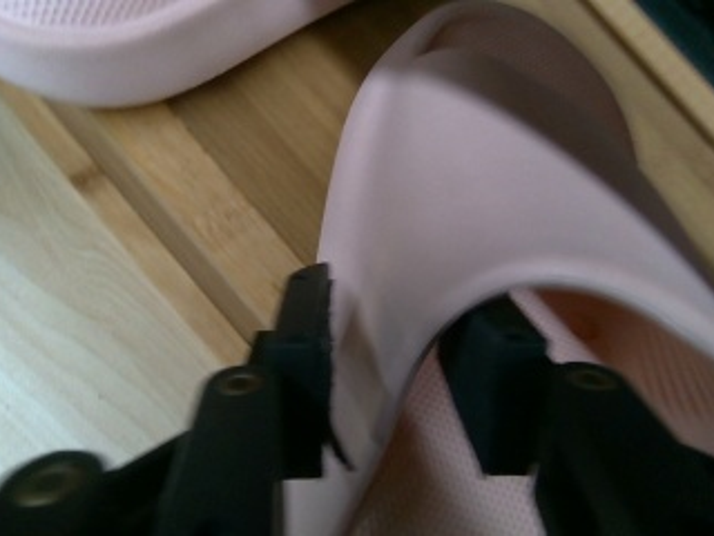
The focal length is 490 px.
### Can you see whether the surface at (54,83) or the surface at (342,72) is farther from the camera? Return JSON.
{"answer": "surface at (342,72)"}

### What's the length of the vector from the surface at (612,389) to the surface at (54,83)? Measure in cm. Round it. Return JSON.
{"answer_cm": 14}

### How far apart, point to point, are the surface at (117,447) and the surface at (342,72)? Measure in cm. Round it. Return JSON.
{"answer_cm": 25}

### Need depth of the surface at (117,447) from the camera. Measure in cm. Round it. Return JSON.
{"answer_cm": 29}

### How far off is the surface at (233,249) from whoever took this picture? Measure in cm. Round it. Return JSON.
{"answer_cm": 15}

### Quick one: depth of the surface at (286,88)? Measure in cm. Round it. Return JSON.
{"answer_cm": 17}

